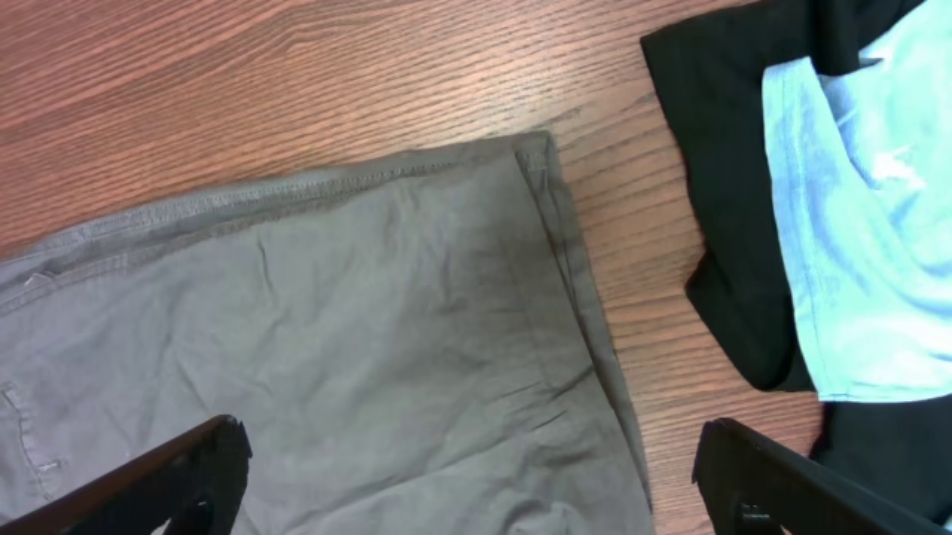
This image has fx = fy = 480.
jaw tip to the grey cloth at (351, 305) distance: 239 millimeters.
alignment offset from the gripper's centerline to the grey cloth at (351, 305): Left by 81 millimeters, down by 86 millimeters.
